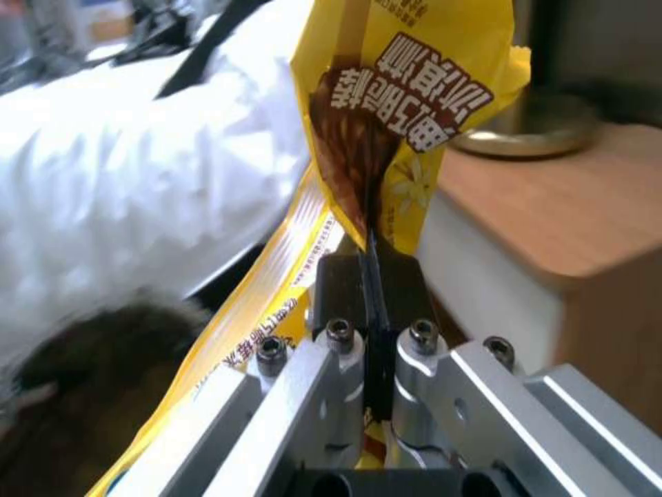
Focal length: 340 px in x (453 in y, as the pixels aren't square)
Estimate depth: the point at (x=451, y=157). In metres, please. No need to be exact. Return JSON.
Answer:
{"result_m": 0.47}
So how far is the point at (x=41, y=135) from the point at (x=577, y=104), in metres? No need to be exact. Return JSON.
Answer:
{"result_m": 0.79}
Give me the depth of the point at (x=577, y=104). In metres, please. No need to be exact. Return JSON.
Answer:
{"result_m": 0.47}
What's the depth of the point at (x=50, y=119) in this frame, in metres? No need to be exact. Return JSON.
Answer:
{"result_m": 0.52}
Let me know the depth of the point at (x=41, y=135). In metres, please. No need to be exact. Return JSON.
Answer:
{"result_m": 0.51}
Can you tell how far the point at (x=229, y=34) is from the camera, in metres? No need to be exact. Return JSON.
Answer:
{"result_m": 0.54}
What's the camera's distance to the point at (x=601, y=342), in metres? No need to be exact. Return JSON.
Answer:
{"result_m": 0.29}
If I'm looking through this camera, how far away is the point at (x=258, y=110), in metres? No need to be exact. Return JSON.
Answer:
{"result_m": 0.51}
